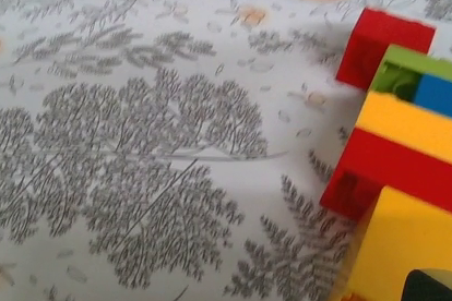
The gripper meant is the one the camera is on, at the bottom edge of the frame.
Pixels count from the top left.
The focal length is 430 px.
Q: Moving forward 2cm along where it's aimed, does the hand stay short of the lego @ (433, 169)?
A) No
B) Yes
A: B) Yes
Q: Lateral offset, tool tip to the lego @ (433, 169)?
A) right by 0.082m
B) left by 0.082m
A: A) right by 0.082m
